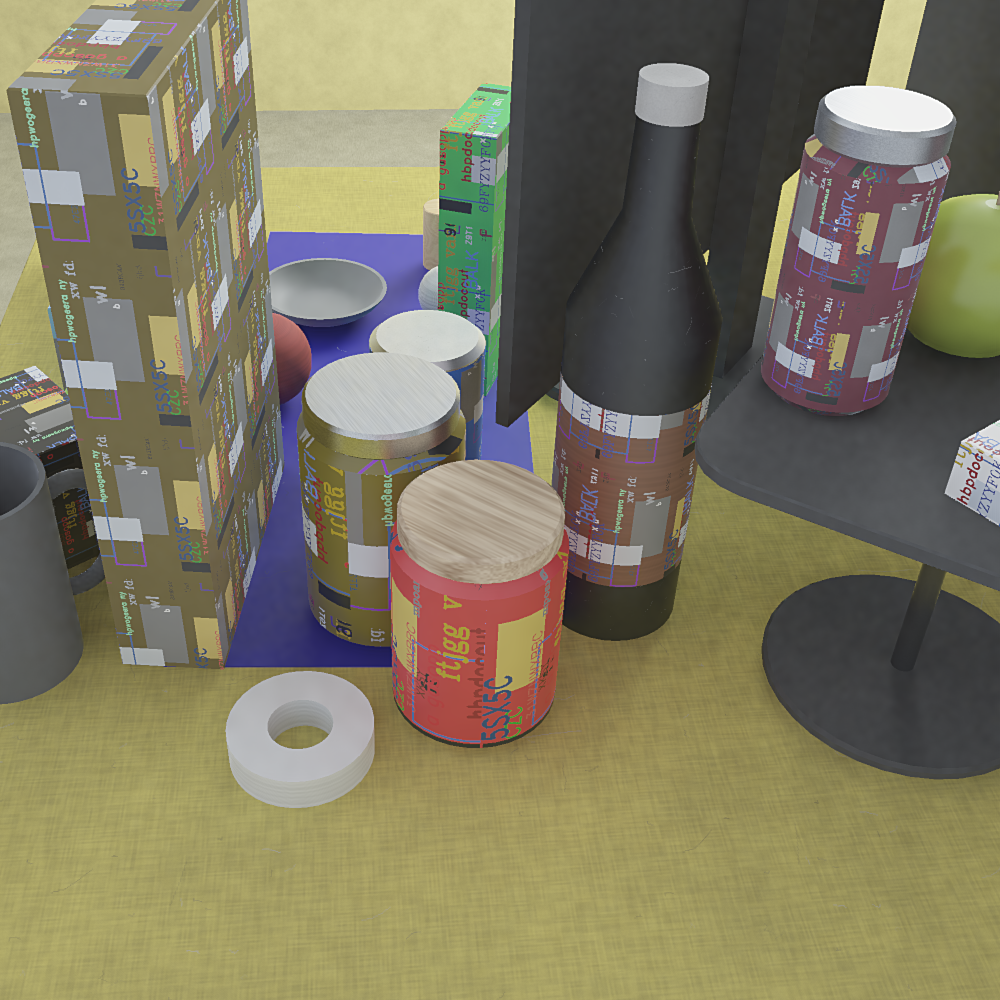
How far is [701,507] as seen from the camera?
79.0 centimetres

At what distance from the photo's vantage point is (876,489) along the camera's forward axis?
0.535 metres

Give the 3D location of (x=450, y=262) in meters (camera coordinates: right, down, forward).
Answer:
(-0.033, -0.157, 0.824)

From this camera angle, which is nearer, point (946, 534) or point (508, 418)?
point (946, 534)

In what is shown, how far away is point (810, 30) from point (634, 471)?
354 millimetres

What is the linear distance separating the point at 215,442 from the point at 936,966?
0.408 metres

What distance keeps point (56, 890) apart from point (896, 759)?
403mm

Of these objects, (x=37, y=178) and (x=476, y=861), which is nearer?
(x=37, y=178)

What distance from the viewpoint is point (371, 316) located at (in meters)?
0.963

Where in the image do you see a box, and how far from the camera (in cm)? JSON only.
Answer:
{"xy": [160, 306], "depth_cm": 52.7}

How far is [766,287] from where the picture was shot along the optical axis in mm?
1029

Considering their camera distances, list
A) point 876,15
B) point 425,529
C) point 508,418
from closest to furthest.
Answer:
1. point 425,529
2. point 508,418
3. point 876,15

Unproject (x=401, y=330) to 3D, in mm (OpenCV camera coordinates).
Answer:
(-56, -96, 708)

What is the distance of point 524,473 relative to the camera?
1.967ft

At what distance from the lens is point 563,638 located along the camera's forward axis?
69.1 cm

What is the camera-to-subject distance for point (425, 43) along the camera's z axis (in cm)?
350.6

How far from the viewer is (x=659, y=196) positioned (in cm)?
55.3

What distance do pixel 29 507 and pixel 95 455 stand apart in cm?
4.3
